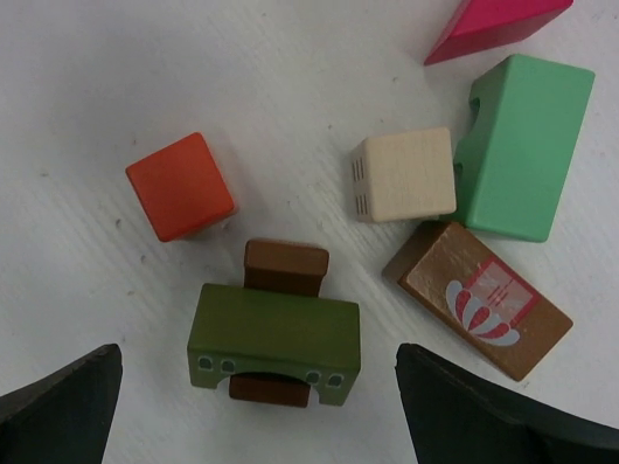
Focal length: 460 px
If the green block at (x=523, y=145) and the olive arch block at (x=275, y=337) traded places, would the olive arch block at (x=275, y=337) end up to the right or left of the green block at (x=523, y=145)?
right
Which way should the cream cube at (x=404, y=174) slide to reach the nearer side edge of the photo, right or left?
right
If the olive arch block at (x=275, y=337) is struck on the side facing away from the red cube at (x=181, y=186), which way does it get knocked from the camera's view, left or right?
left
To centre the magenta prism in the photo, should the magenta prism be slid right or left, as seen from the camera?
left
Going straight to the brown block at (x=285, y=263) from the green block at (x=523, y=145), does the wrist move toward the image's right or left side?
left
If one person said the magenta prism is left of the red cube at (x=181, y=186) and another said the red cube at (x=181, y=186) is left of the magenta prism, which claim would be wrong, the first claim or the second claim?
the first claim
